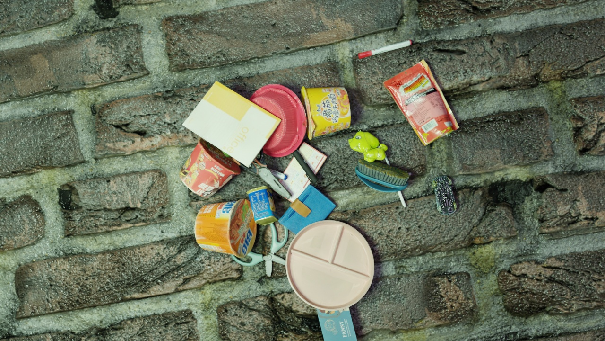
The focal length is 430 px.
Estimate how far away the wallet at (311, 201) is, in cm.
115.9
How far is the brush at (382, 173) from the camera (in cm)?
114.8
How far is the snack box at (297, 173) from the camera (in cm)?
117.9
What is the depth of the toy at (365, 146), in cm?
115.7
